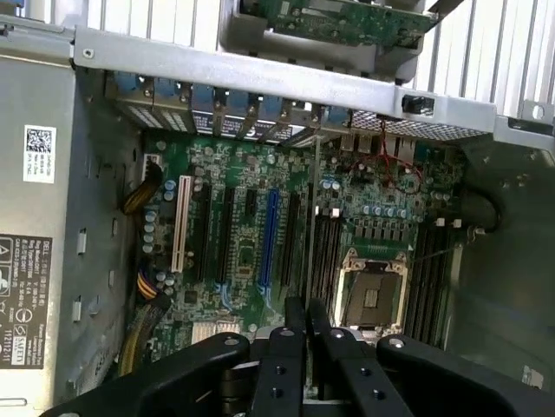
i need the depth for the spot at (42,157)
I need it in centimeters. Tell me briefly.
About 15.6 cm from the camera.
In terms of distance to the camera, which is greater: the ram at (327,252) or the spot at (22,216)? Answer in a sentence.
I'd go with the ram at (327,252).
How far away from the viewer does the spot at (461,228) sit in centimeters? Tell me briefly.
About 36.7 cm from the camera.
how far is it the spot at (461,228) to the ram at (327,252)
I need it in centimeters. Answer in a sentence.
I get 15.3 cm.
